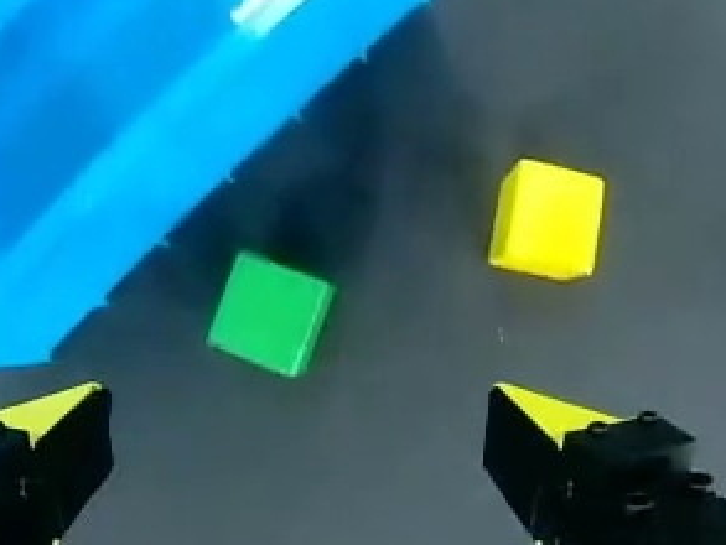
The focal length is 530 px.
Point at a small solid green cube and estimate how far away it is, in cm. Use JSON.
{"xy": [276, 303], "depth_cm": 15.6}
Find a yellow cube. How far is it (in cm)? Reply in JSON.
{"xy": [551, 204], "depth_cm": 14.4}
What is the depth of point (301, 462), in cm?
16.7
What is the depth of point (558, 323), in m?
0.165
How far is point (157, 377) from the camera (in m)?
0.179
